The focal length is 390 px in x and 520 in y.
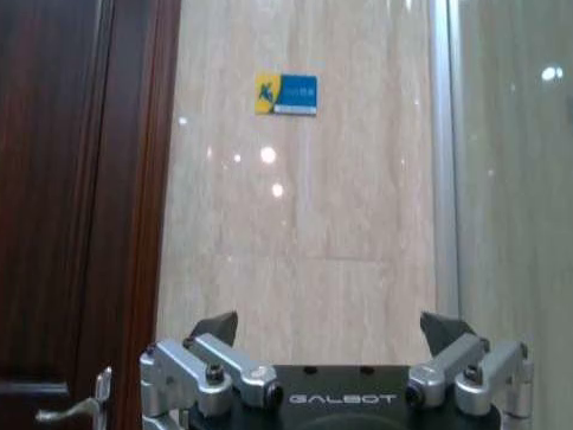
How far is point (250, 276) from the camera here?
70.1 cm

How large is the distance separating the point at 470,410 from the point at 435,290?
2.083ft

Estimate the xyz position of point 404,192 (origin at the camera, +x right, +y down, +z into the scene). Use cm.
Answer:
(22.8, -3.4, 72.7)

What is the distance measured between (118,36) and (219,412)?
0.87m

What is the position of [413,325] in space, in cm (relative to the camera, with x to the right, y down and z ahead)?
(23.6, 15.1, 70.3)

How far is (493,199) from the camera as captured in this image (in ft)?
1.92

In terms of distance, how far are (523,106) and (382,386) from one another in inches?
20.96

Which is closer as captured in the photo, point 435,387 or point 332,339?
point 435,387

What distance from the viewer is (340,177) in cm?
72.5

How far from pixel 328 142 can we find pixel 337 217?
10.9 cm

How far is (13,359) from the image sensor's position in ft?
2.55

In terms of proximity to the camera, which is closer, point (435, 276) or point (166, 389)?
point (166, 389)

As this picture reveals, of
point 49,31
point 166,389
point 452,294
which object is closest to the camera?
point 166,389

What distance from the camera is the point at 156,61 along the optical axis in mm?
729

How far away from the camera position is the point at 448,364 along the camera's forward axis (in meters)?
0.13

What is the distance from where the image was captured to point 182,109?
73.2cm

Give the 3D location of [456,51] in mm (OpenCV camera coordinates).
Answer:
(332, -239, 721)

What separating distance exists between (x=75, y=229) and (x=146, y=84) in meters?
0.27

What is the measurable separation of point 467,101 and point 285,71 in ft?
1.12

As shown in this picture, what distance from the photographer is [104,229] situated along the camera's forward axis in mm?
800

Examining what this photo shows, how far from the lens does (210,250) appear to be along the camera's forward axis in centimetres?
70.4

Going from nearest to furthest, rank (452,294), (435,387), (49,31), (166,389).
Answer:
(435,387) < (166,389) < (452,294) < (49,31)
